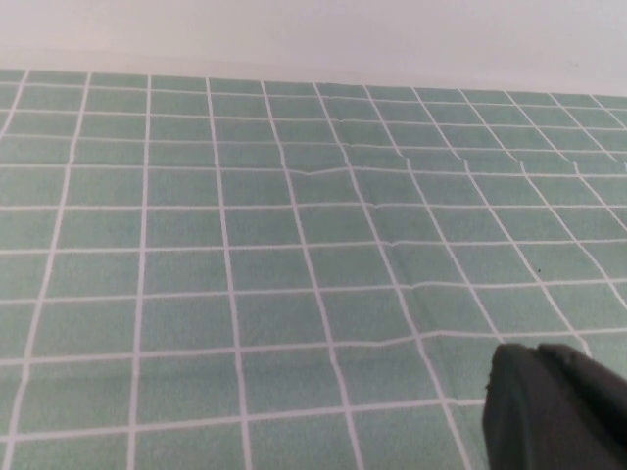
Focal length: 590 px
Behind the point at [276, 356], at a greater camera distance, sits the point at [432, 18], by 28.0 cm.
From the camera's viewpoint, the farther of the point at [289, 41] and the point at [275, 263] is the point at [289, 41].
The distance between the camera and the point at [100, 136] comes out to 48.7 cm.
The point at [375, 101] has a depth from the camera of 58.7 cm.
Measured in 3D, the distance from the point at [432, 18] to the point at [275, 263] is 35.6 cm.
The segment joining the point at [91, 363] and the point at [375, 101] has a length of 38.7 cm.
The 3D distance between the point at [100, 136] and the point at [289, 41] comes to 22.0 cm.
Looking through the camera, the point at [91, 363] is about 30.8 cm away.
